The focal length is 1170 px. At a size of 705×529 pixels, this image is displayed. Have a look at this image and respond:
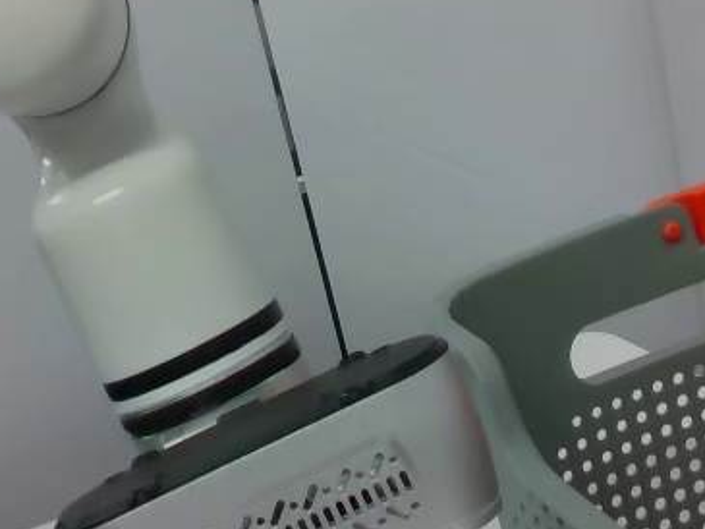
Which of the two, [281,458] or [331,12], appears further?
[331,12]

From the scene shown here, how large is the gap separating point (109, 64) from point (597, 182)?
605 mm

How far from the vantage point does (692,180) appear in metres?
0.864

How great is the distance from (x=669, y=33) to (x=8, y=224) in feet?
1.568

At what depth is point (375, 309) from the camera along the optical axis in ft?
2.974

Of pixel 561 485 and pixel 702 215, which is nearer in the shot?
pixel 561 485

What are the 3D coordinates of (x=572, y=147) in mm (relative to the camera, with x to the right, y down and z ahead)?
(162, -87, 884)

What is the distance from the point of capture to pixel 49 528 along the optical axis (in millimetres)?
762

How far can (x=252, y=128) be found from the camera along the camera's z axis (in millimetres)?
850

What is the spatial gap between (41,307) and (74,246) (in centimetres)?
50.7

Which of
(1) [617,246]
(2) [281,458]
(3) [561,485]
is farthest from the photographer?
(1) [617,246]

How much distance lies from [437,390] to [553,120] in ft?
1.939

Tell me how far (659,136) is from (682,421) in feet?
1.367

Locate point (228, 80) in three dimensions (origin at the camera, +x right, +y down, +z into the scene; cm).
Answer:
(-8.9, -13.3, 83.7)

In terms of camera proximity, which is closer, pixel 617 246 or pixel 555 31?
pixel 617 246

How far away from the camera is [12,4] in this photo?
1.046 feet

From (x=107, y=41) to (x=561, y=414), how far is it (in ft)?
0.812

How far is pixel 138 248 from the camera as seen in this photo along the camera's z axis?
1.129ft

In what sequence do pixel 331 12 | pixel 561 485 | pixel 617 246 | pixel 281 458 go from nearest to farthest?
pixel 281 458
pixel 561 485
pixel 617 246
pixel 331 12

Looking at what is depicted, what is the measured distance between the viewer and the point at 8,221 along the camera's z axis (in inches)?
31.88

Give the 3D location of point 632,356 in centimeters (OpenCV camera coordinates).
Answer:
(18.5, 6.1, 80.2)

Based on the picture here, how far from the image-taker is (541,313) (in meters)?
0.474

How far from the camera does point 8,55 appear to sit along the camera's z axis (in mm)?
324
